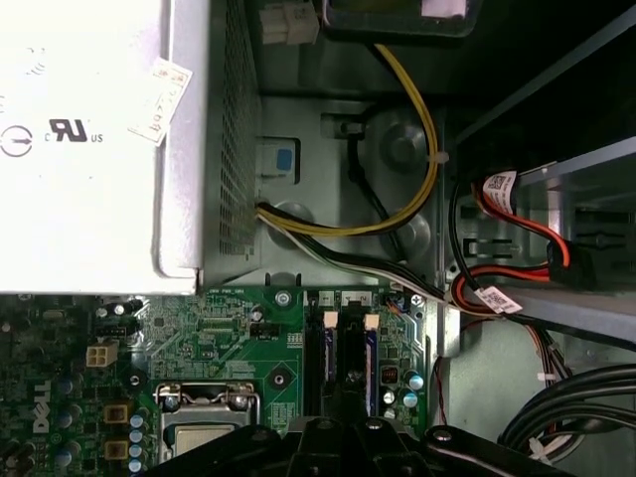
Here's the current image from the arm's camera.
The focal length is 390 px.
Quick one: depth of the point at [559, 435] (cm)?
I'd say 16.5 cm.
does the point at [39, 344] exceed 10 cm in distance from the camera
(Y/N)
Y.
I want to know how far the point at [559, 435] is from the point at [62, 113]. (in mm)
The distance is about 205 mm.
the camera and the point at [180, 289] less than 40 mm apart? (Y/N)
N.
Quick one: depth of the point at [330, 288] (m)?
The point at [330, 288] sits about 0.216 m away.
